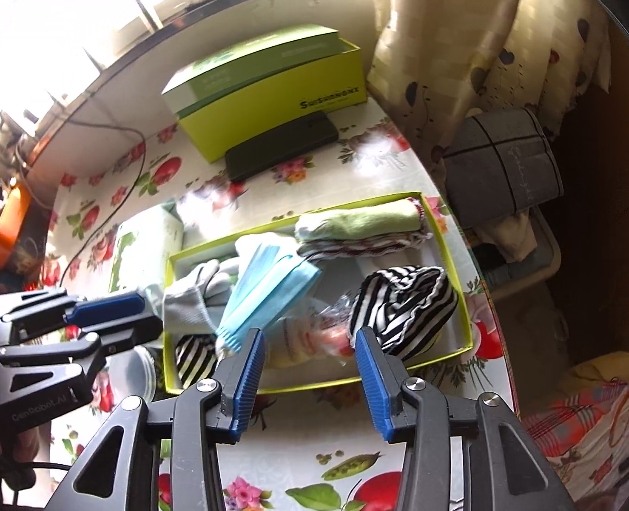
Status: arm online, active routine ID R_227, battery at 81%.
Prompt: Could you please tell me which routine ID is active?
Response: R_227

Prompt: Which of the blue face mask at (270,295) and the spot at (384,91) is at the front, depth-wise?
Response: the blue face mask at (270,295)

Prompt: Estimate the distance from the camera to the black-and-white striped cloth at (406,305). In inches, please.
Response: 7.1 inches

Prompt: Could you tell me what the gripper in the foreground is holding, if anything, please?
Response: The gripper in the foreground is open and isn't holding anything between its blue-padded jaws.

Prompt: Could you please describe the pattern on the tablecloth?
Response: The tablecloth is white with a colourful print of red fruit, flowers and green leaves.

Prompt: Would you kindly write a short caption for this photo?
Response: A robot gripper reaches towards an open box of folded cloth items and a blue face mask on a table with a printed cover.

